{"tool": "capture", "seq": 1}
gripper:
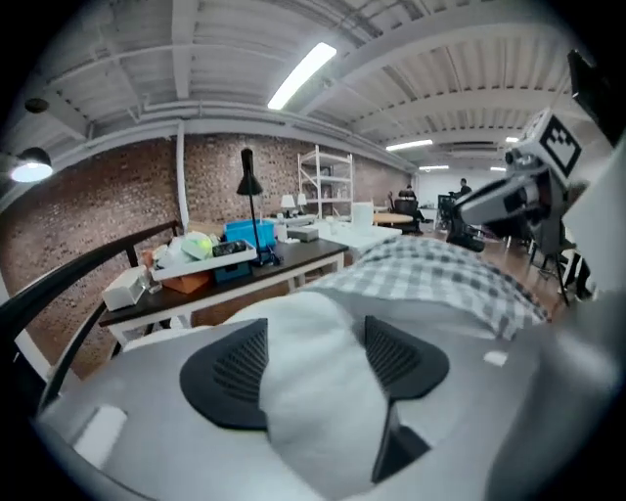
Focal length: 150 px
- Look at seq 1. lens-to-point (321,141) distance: 300 centimetres
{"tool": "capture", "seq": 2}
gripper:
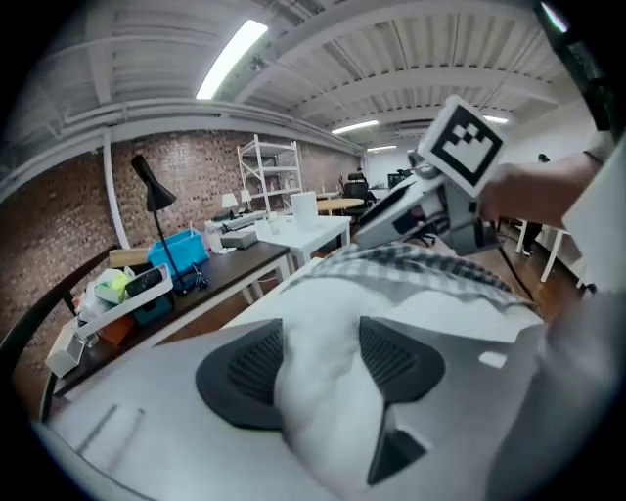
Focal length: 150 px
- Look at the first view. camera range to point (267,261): 65 centimetres
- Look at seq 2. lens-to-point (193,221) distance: 195 centimetres
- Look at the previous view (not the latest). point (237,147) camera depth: 210 centimetres
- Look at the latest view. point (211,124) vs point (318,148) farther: point (318,148)
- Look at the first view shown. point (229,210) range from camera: 228 centimetres
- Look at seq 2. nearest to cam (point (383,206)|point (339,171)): point (383,206)
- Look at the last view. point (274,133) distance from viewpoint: 281 centimetres
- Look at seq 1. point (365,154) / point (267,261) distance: 465 centimetres
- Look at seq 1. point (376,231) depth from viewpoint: 113 centimetres
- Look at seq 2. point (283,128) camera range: 295 centimetres
